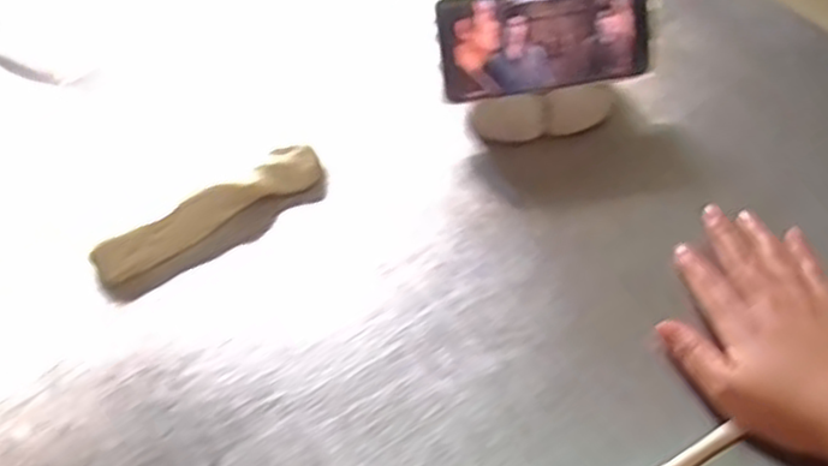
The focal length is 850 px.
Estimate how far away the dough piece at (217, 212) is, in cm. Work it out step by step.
Endpoints: (95, 272), (318, 157)
Physical size ≈ 17.2 cm
Apparent size = √((318 − 95)² + (272 − 157)²) = 251 px
Depth = focal length × physical size ÷ apparent size = 850 × 17.2 ÷ 251 = 58.2 cm
